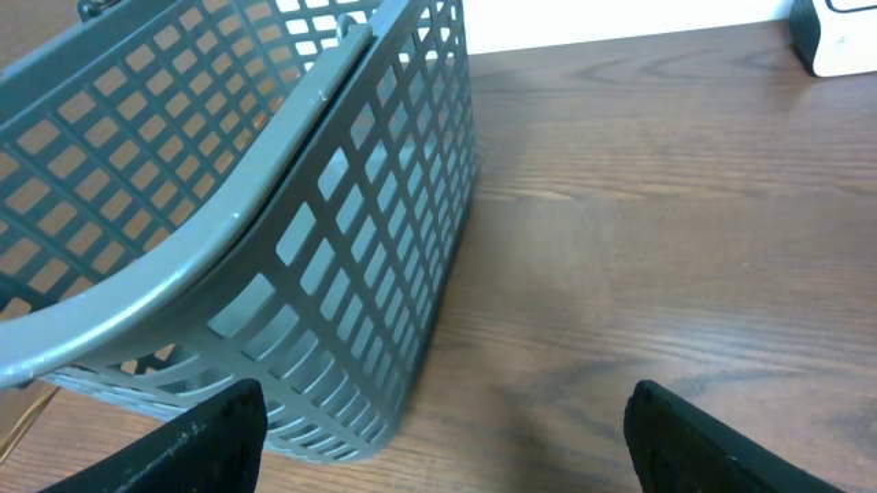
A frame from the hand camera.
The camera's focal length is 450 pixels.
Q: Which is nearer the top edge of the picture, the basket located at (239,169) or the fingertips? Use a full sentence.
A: The basket located at (239,169) is closer to the top edge than the fingertips.
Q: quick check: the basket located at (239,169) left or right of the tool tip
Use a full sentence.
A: In the photo, the basket is found to the left of the gripper.
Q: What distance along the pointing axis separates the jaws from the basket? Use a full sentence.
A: The approach-axis offset between the TCP and the basket is 67 millimeters.
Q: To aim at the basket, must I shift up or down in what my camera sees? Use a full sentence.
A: Pointing the TCP at the basket means moving it in the image up.
